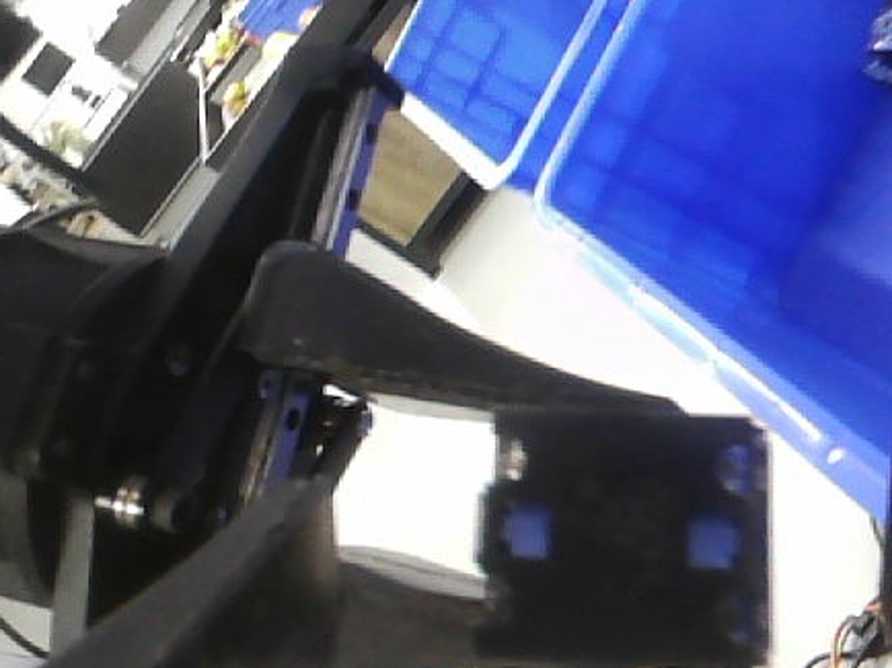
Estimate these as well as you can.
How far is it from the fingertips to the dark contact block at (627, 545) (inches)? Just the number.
0.1

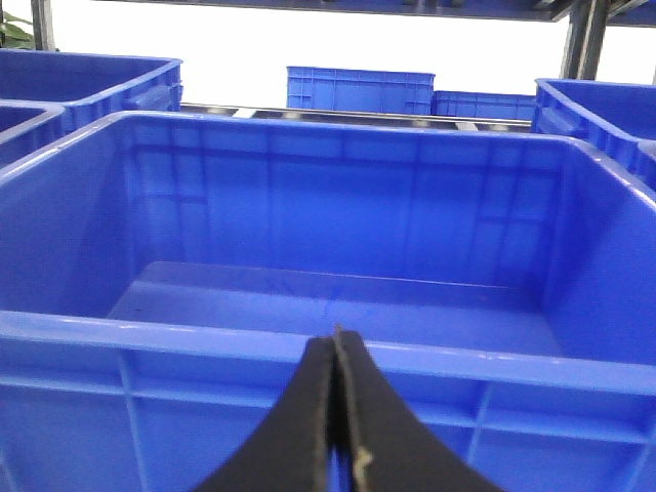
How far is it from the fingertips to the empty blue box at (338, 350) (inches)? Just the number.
0.6

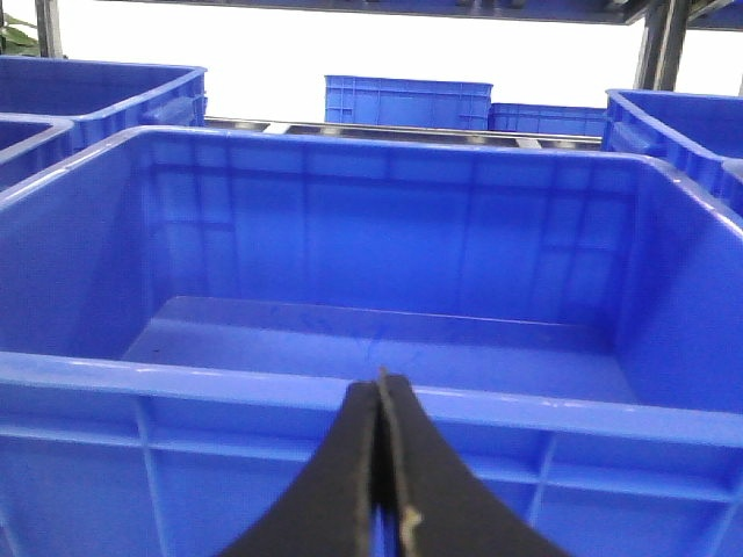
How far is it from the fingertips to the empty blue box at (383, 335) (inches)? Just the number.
15.0

